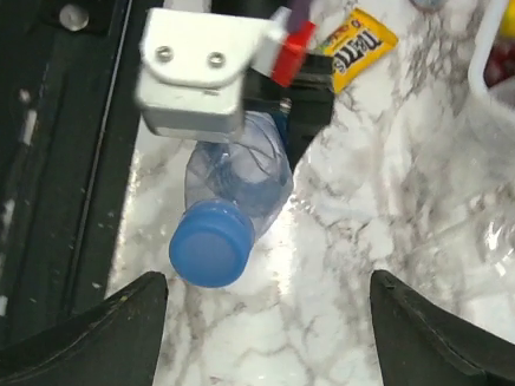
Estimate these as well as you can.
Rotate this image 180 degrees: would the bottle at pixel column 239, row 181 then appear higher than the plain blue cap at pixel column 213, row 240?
No
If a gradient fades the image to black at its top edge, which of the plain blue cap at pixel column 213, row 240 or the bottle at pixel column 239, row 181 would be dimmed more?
The bottle
